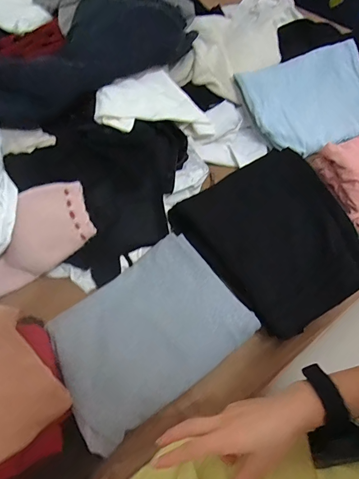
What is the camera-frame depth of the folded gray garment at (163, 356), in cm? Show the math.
Edges: (80, 432), (239, 300)
Real size across the view ≈ 30.5 cm
Size in the image = sqrt((239 - 80)^2 + (432 - 300)^2) = 207 px
Focal length ≈ 350 px
Depth = focal length * real size / size in the image = 350 * 30.5 / 207 = 51.6 cm
